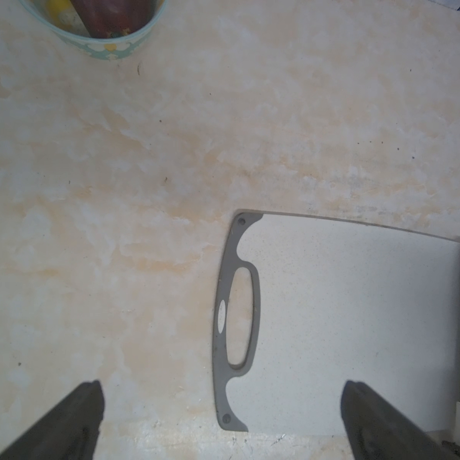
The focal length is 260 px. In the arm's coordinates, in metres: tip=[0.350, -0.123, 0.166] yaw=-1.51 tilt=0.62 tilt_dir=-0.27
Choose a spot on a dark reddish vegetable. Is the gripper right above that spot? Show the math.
Dark reddish vegetable: at (112, 18)
Spot straight below the gripper: (176, 315)
Offset right in the picture ≈ -0.056 m
Offset up in the picture ≈ 0.220 m
Picture right, in the arm's axes = (cos(yaw), sin(yaw)) = (cos(-1.51), sin(-1.51)) = (0.061, -0.998)
Picture up, in the arm's axes = (-sin(yaw), cos(yaw)) = (0.998, 0.061)
Move = offset right × picture right + offset up × picture up = -0.056 × (0.061, -0.998) + 0.220 × (0.998, 0.061) = (0.216, 0.069) m
Goal = tip + move = (0.350, -0.123) + (0.216, 0.069) = (0.566, -0.054) m
Length of the move = √(0.216² + 0.069²) = 0.227 m
Lined up (within 0.02 m)? 0.227 ≥ 0.02, so no
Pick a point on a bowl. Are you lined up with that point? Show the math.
Bowl: at (102, 48)
Spot straight below the gripper: (176, 315)
Offset right in the picture ≈ -0.065 m
Offset up in the picture ≈ 0.203 m
Picture right, in the arm's axes = (cos(yaw), sin(yaw)) = (cos(-1.51), sin(-1.51)) = (0.061, -0.998)
Picture up, in the arm's axes = (-sin(yaw), cos(yaw)) = (0.998, 0.061)
Move = offset right × picture right + offset up × picture up = -0.065 × (0.061, -0.998) + 0.203 × (0.998, 0.061) = (0.199, 0.077) m
Goal = tip + move = (0.350, -0.123) + (0.199, 0.077) = (0.549, -0.046) m
Length of the move = √(0.199² + 0.077²) = 0.213 m
Lined up (within 0.02 m)? 0.213 ≥ 0.02, so no
